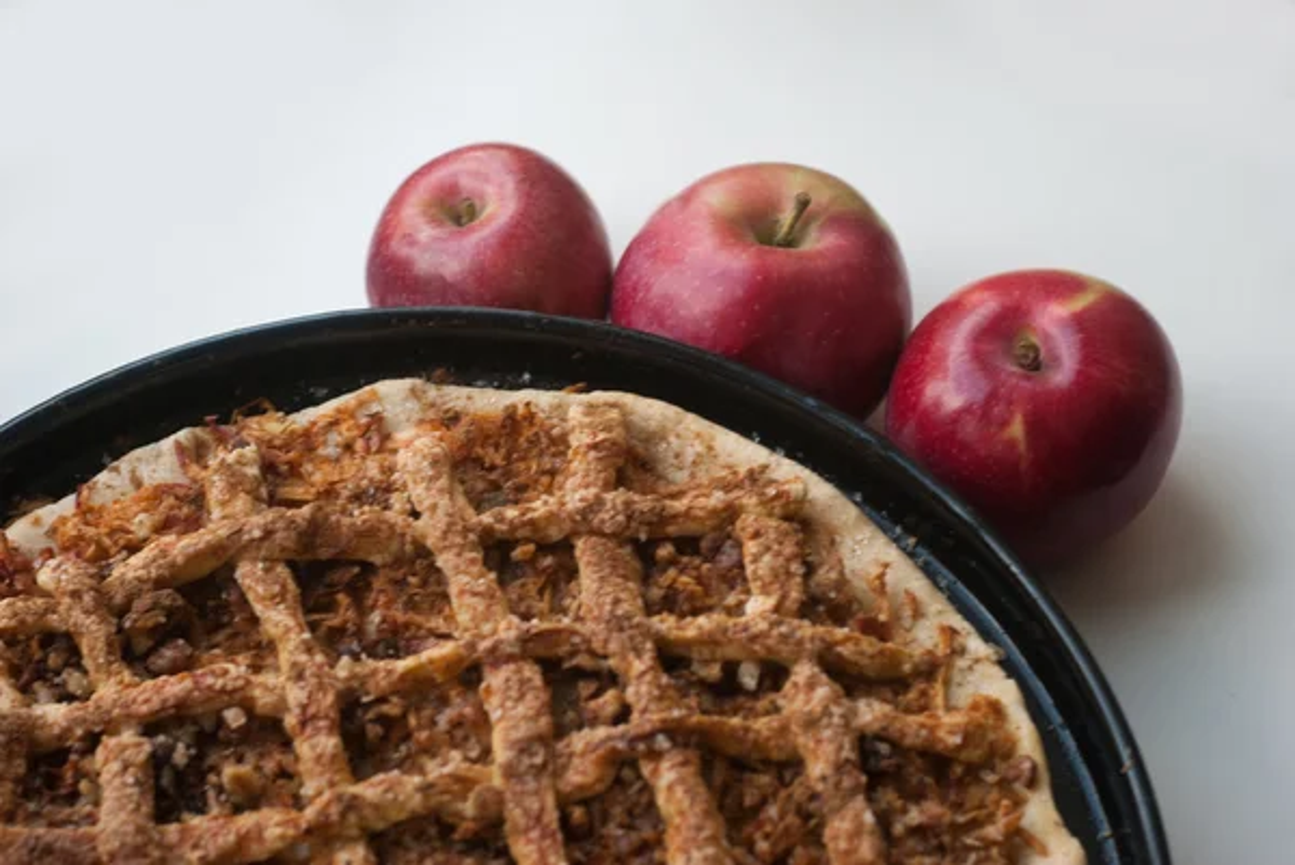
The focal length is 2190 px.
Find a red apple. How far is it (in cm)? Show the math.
Pixel: (773, 279)
Edge pixels: (637, 236), (907, 324)
Size in pixels = sqrt((907 - 637)^2 + (324 - 236)^2) = 284 px
True size: about 7.4 cm
Distance from the camera = focal length * true size / size in pixels = 2190 * 7.4 / 284 = 57.1 cm
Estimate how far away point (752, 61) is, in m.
0.737
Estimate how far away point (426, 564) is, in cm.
50.5
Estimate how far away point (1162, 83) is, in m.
0.713
